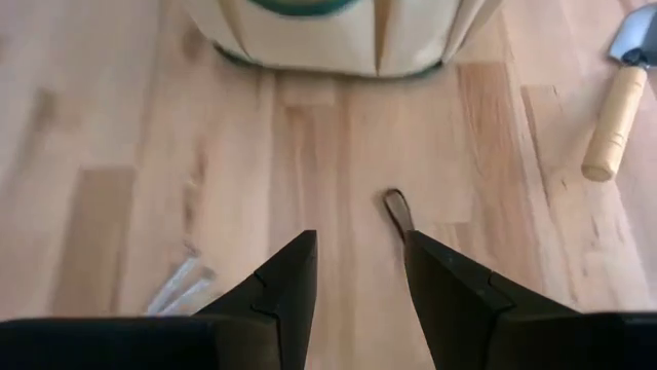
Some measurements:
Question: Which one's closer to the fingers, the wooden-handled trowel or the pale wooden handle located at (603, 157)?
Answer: The pale wooden handle

